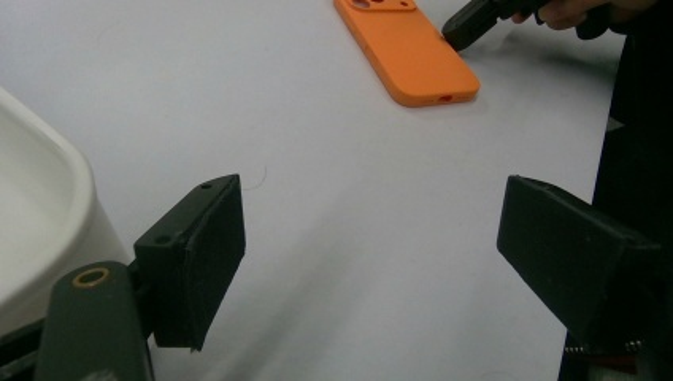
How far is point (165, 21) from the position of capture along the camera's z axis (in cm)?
25.5

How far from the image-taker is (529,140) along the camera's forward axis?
0.254m

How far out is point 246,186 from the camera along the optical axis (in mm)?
186

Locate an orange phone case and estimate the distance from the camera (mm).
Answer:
(403, 48), 275 mm

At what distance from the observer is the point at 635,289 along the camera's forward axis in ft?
0.227

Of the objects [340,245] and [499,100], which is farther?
[499,100]

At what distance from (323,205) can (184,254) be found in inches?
4.86

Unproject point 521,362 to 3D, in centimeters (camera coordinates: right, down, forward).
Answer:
(8.6, 8.0, 16.0)

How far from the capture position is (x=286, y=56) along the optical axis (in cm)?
25.8

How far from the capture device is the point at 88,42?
22.8cm

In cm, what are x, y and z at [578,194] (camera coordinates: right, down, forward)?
(16.4, 0.3, 23.1)

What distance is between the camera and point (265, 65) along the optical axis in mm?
247

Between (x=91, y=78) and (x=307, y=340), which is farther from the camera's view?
(x=91, y=78)

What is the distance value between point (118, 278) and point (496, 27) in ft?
1.284

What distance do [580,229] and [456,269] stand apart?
4.32 inches

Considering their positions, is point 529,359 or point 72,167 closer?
point 72,167

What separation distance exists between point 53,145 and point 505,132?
0.263 m

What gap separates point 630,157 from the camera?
29.0cm

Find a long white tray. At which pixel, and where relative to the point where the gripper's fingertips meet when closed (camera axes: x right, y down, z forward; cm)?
[40, 207], offset (-14.3, 0.5, 4.2)
